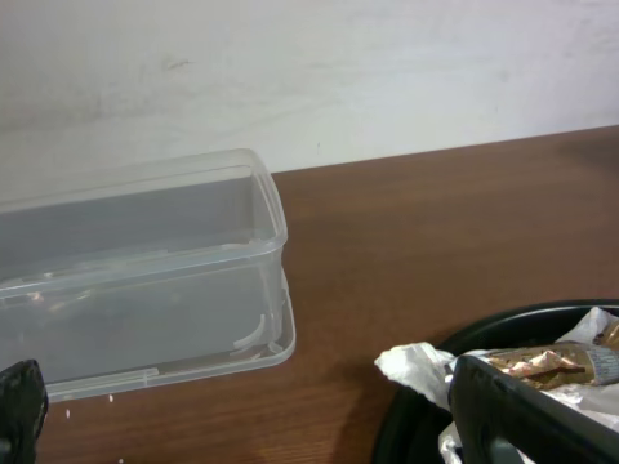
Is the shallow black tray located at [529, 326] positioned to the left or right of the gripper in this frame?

Confirmed: right.

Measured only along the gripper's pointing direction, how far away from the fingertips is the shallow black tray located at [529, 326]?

0.168 m ahead.

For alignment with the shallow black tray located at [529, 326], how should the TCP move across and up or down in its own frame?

Go 0.200 m to the right and 0.120 m down.

